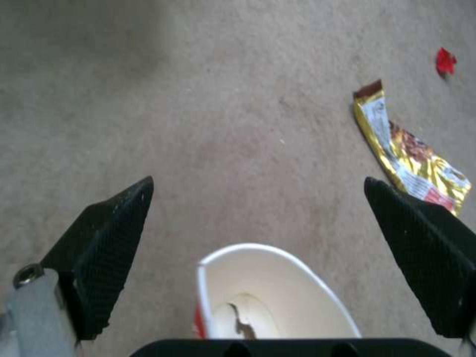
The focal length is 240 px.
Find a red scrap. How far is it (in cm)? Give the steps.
Location: (446, 61)
Edges: (446, 50), (446, 73)
Apparent size = 73 - 50 = 23 px
Physical size ~ 5.0 cm
Distance from the camera = focal length * physical size / apparent size = 240 * 5.0 / 23 = 52.2 cm
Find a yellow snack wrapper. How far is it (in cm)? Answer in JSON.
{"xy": [419, 172], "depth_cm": 36.0}
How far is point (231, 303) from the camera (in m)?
0.218
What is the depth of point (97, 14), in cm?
27.1
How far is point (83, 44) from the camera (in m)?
0.251
